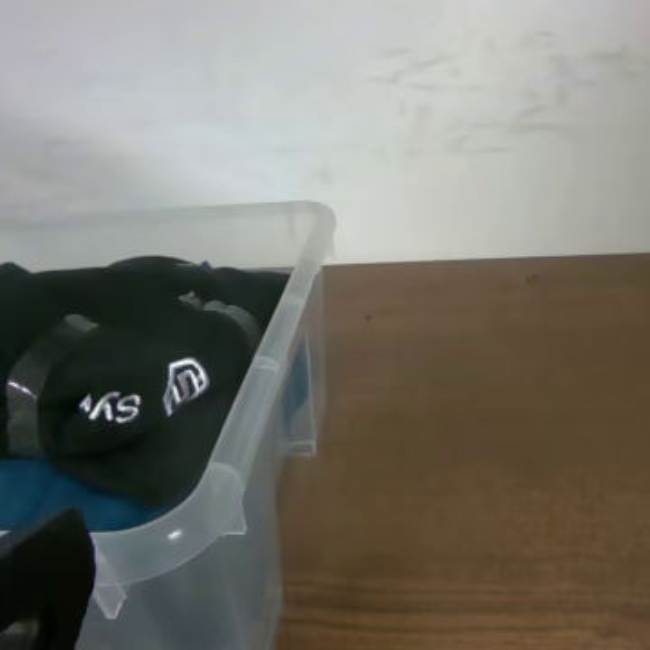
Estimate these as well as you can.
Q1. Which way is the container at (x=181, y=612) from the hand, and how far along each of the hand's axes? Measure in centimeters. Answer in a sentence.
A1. The container is 6.5 cm left, 10.2 cm down and 6.8 cm forward.

